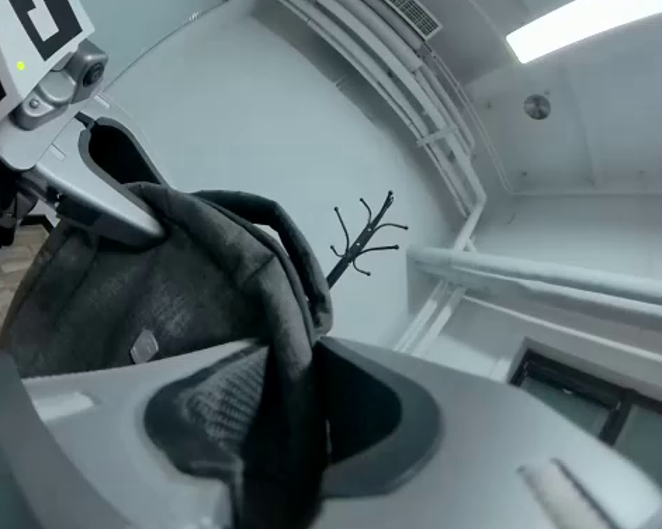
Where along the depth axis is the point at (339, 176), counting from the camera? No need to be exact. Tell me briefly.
1.7m from the camera.

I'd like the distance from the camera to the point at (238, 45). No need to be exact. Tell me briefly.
Depth: 1.1m.

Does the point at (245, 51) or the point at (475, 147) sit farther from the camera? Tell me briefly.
The point at (475, 147) lies farther out.

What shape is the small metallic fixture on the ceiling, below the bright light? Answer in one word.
Round

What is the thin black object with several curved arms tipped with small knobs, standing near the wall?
It is a coat rack.

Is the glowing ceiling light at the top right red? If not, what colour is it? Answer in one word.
White

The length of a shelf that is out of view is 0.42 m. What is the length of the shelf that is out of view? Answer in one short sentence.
The shelf is 0.42 m long.

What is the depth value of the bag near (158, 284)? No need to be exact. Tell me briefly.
It's about 0.1m away.

